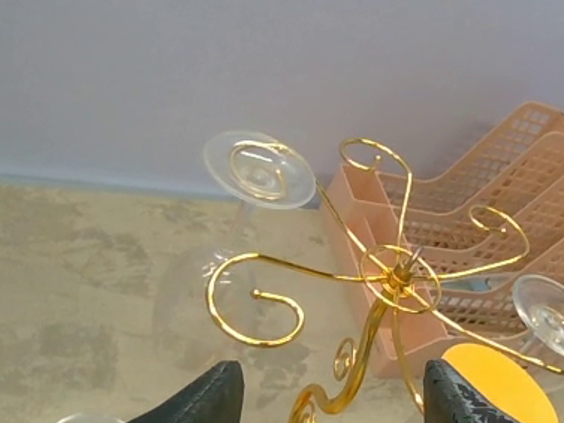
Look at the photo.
What depth does the camera see point (105, 271) at in inches? Format: JSON
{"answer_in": 27.6}
What depth would a depth sensor at the camera report for point (154, 8) in inches? Format: JSON
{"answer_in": 27.5}
How far is point (105, 271) to point (211, 372) in inches? Format: JSON
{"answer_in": 23.7}
Distance from camera: which is greater, point (144, 199) or point (424, 166)? Format: JSON
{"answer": "point (424, 166)"}
which one is more distant point (374, 186) or point (211, 372)
Format: JSON
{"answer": "point (374, 186)"}
Determine the distance from point (446, 60) to point (374, 186). Use inches. Format: JSON
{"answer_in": 8.3}
